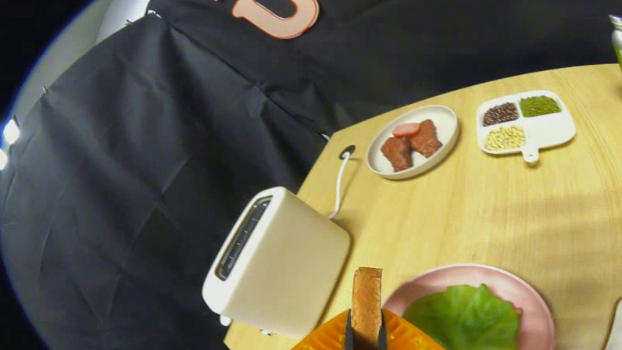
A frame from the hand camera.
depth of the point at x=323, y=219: 37 centimetres
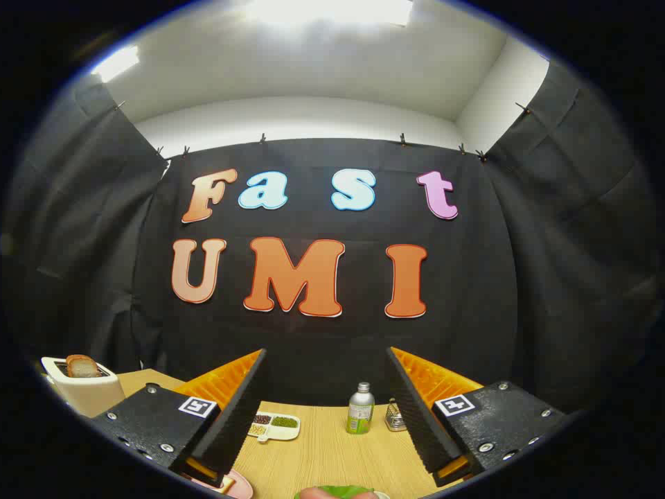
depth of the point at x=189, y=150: 138 centimetres
